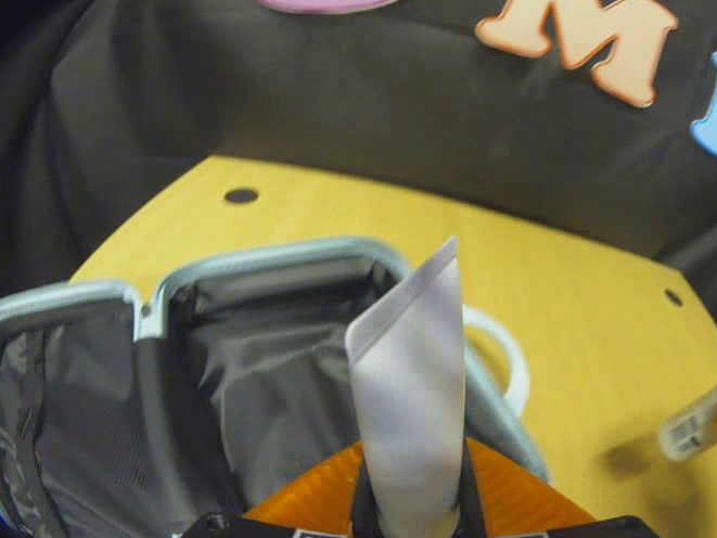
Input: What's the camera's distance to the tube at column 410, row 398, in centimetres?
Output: 9cm
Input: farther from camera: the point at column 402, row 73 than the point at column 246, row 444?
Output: yep
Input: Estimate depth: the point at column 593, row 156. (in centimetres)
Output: 47cm
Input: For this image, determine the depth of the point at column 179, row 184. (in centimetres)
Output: 53cm
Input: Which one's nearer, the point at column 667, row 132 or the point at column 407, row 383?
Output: the point at column 407, row 383
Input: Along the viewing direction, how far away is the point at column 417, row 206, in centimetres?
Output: 57cm
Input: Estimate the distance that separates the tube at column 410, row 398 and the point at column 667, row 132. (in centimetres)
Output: 71cm
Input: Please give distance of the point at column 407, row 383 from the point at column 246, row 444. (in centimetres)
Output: 20cm
